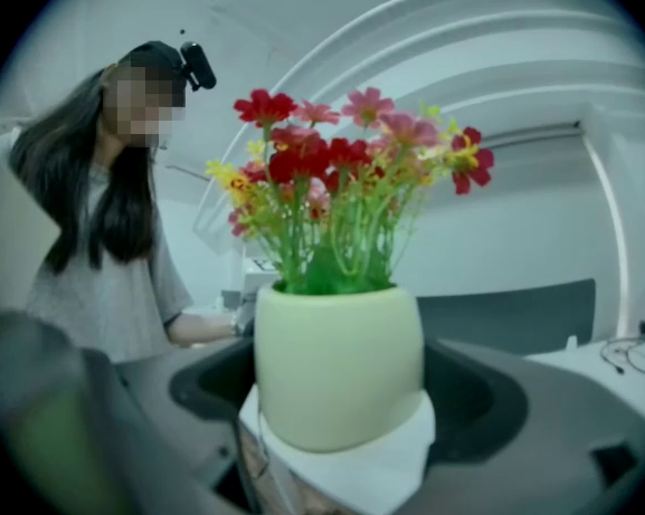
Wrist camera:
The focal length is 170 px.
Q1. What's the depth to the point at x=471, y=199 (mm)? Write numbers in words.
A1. six hundred seventy-seven millimetres

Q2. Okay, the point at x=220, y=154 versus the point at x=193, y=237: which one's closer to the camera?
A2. the point at x=220, y=154

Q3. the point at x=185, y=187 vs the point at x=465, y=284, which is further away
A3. the point at x=185, y=187

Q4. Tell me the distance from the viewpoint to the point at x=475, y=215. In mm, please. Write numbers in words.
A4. six hundred sixty-two millimetres

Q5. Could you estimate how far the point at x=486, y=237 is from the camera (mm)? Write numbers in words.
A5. six hundred twenty-two millimetres

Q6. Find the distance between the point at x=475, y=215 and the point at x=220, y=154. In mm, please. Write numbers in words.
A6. three thousand two hundred twenty-nine millimetres

